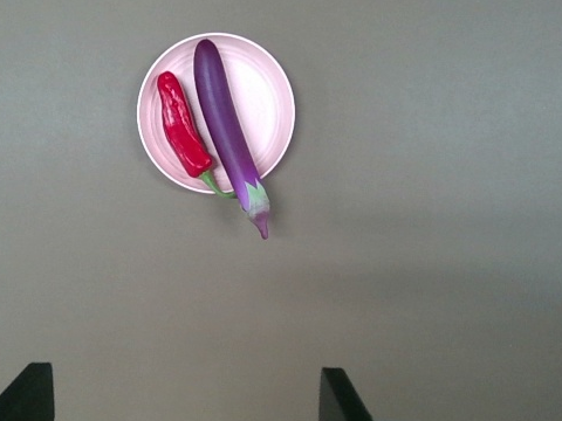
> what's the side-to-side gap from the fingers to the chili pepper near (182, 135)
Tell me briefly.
Should be 3 cm to the left.
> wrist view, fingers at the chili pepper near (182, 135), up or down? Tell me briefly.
Up, toward the chili pepper near (182, 135).
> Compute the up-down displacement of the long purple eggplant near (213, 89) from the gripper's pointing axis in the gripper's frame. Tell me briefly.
You need 19 cm up.
